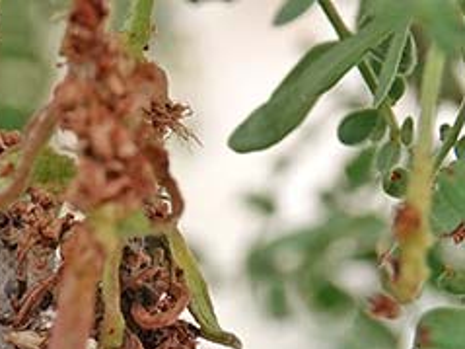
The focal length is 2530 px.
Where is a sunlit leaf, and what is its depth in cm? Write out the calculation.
Location: (310, 84)
Endpoints: (234, 149), (395, 12)
Apparent span = sqrt((395 - 234)^2 + (149 - 12)^2) = 211 px
Physical span ≈ 2.9 cm
Depth = focal length * physical span / apparent span = 2530 * 2.9 / 211 = 34.8 cm
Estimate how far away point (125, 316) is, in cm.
33.5
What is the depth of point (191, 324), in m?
0.340
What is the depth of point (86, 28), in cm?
29.2
